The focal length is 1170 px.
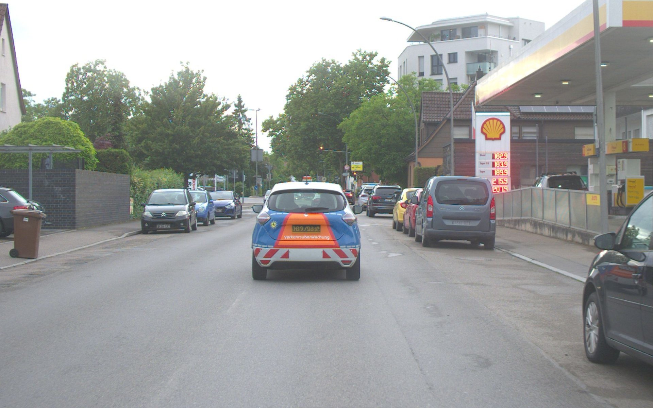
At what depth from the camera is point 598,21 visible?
2908 centimetres

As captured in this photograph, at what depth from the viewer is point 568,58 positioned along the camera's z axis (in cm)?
3288

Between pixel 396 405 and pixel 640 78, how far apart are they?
112 feet

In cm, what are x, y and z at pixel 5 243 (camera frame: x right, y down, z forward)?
(-793, 109, 2901)

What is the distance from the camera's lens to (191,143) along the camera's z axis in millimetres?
70489

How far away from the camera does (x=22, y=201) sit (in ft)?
103

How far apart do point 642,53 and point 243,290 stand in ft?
66.1

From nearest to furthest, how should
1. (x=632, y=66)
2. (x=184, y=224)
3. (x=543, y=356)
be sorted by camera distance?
(x=543, y=356)
(x=632, y=66)
(x=184, y=224)

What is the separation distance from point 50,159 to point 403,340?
33829mm

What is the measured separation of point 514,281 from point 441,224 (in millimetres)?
9168

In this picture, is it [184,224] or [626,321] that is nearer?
[626,321]

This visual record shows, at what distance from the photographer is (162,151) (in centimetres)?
7081

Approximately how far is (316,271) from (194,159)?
53901mm

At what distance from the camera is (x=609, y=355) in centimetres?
985

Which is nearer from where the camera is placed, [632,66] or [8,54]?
[632,66]

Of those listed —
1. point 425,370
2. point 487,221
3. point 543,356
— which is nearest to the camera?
point 425,370

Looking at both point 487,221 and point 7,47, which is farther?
point 7,47

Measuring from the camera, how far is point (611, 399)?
27.8ft

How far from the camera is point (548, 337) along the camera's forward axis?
11.8 metres

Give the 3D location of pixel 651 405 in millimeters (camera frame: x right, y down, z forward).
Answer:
(2361, 1473, 8401)

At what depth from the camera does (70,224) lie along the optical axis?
1514 inches

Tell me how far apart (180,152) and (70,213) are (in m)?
31.7

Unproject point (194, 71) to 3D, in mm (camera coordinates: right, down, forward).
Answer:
(-8212, -8066, 73862)
